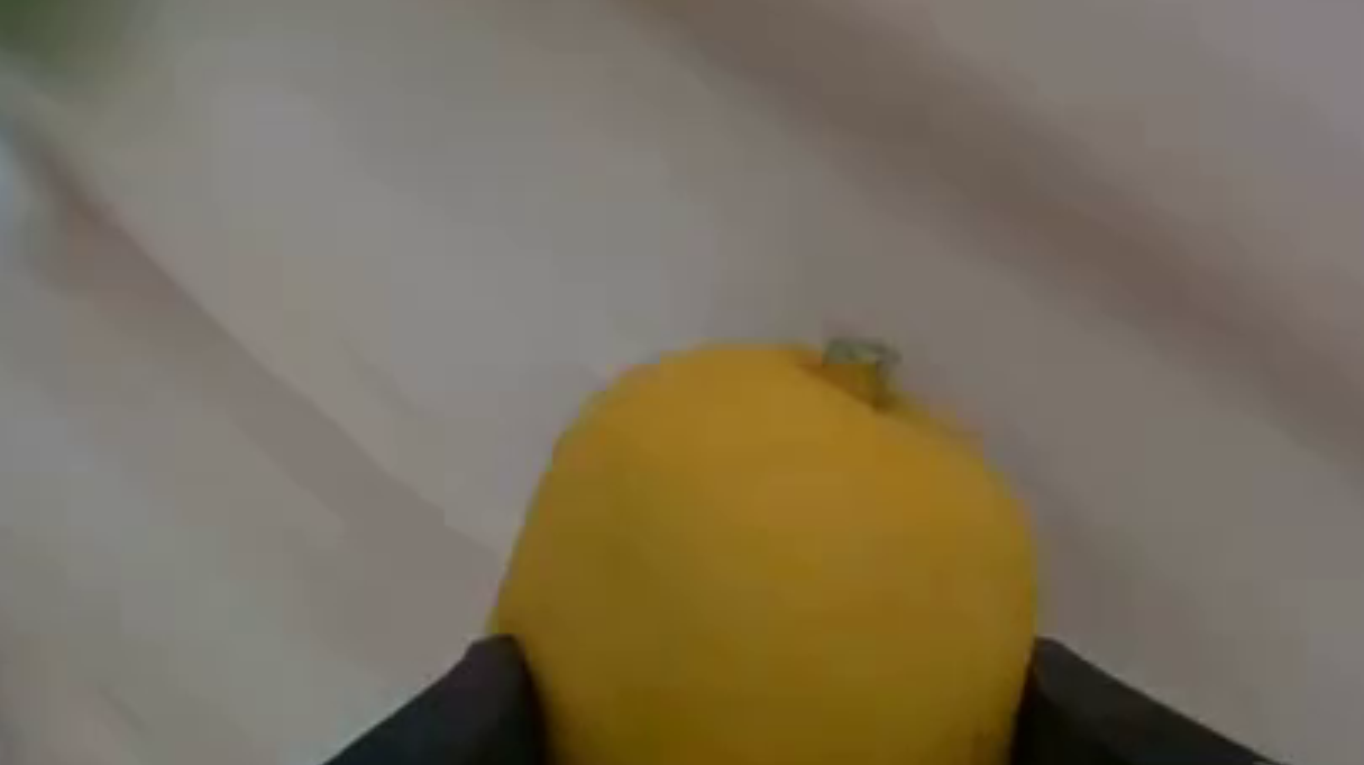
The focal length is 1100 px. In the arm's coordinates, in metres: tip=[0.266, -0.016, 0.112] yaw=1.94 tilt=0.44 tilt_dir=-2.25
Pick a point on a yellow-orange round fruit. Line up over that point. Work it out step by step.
Yellow-orange round fruit: at (766, 689)
Going straight down, the gripper lands at: (777, 678)
Offset right in the image ≈ 0.002 m
Offset up in the image ≈ 0.002 m
Image right, in the arm's axes = (cos(yaw), sin(yaw)) = (cos(1.94), sin(1.94)) = (-0.361, 0.933)
Image up, in the arm's axes = (-sin(yaw), cos(yaw)) = (-0.933, -0.361)
Move = offset right · image right + offset up · image up = 0.002 · (-0.361, 0.933) + 0.002 · (-0.933, -0.361) = (-0.003, 0.001) m
Target = tip + move = (0.266, -0.016) + (-0.003, 0.001) = (0.263, -0.015) m
Length of the move = √((-0.003)² + 0.001²) = 0.003 m
Lined up before moving (within 0.02 m)? 0.003 < 0.02, so yes
